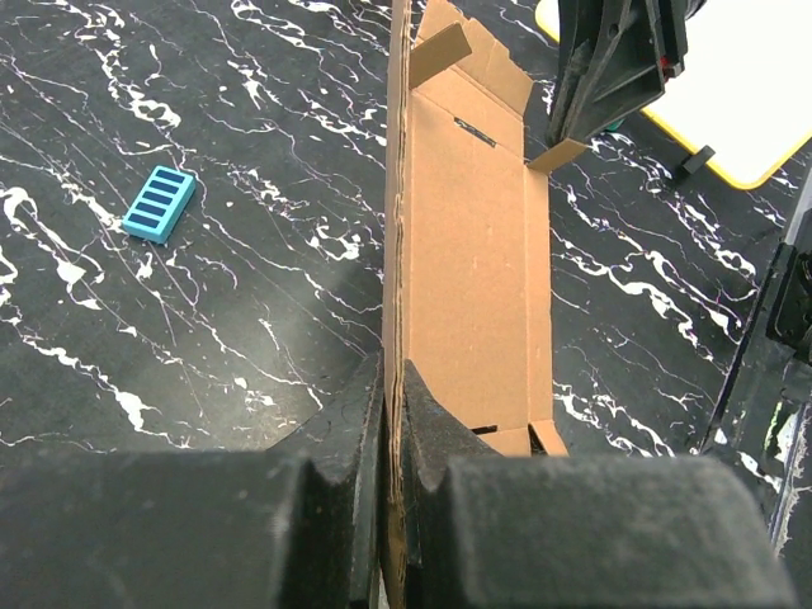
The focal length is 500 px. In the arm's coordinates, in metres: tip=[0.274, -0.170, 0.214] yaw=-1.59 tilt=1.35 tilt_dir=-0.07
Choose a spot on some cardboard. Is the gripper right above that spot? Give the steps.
Cardboard: at (466, 246)
Where the gripper would land: (323, 473)
Error right in the picture: about 0.071 m
Error up in the picture: about 0.128 m
Picture right, in the arm's axes = (cos(yaw), sin(yaw)) = (cos(-1.59), sin(-1.59)) = (-0.019, -1.000)
Picture up, in the arm's axes = (-sin(yaw), cos(yaw)) = (1.000, -0.019)
Move = error right * picture right + error up * picture up = 0.071 * (-0.019, -1.000) + 0.128 * (1.000, -0.019) = (0.127, -0.073) m
Goal = tip + move = (0.274, -0.170) + (0.127, -0.073) = (0.401, -0.243) m
Distance to move = sqrt(0.127^2 + (-0.073)^2) = 0.146 m
Lined up (within 0.02 m)? 0.146 >= 0.02, so no
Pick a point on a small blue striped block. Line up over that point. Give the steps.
Small blue striped block: at (156, 209)
Where the gripper would land: (323, 473)
Error right in the picture: about -0.138 m
Error up in the picture: about 0.177 m
Picture right, in the arm's axes = (cos(yaw), sin(yaw)) = (cos(-1.59), sin(-1.59)) = (-0.019, -1.000)
Picture up, in the arm's axes = (-sin(yaw), cos(yaw)) = (1.000, -0.019)
Move = error right * picture right + error up * picture up = -0.138 * (-0.019, -1.000) + 0.177 * (1.000, -0.019) = (0.180, 0.135) m
Goal = tip + move = (0.274, -0.170) + (0.180, 0.135) = (0.454, -0.035) m
Distance to move = sqrt(0.180^2 + 0.135^2) = 0.225 m
Lined up already (within 0.02 m)? 0.225 >= 0.02, so no
